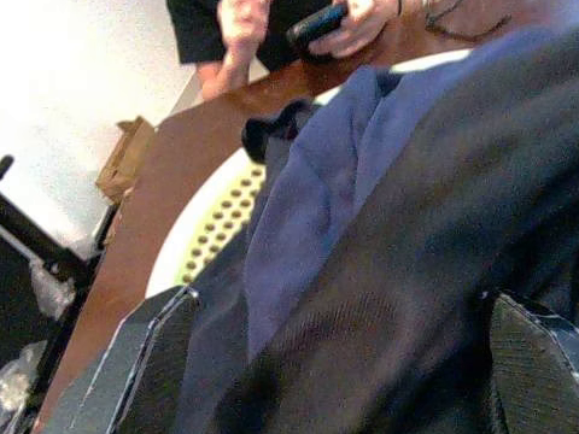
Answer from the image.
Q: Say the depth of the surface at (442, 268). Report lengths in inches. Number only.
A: 4.0
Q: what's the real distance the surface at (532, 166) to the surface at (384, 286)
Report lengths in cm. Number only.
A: 3.9
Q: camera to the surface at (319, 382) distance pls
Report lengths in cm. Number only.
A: 10.7
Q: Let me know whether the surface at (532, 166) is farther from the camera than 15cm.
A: Nope.
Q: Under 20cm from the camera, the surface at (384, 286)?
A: Yep.
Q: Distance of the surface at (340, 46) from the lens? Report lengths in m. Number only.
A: 0.652
